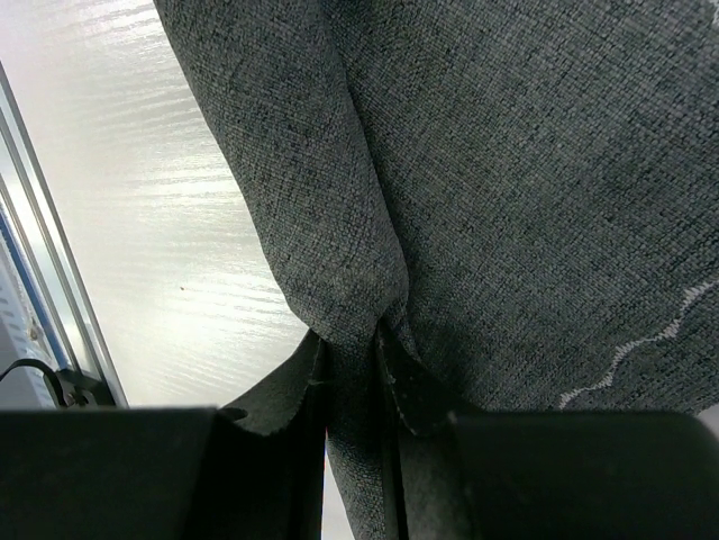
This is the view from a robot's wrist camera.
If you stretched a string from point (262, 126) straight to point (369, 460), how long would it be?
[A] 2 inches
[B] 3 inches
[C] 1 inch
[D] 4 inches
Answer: D
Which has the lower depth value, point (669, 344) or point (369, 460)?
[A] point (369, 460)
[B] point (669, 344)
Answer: B
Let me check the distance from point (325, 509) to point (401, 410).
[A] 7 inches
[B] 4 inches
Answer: A
